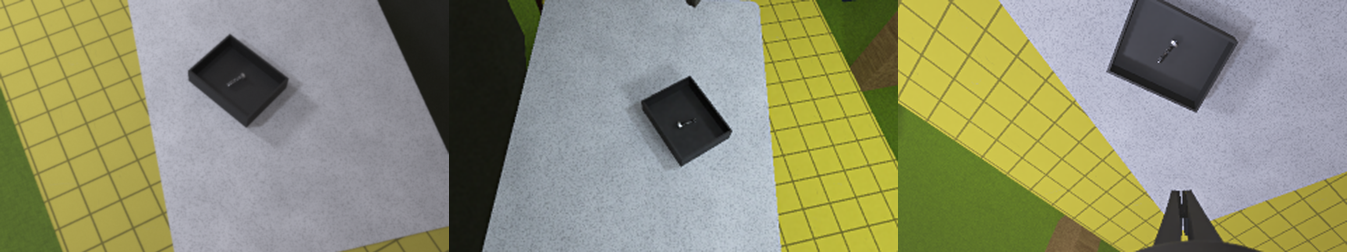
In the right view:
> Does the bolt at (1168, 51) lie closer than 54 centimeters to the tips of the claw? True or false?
true
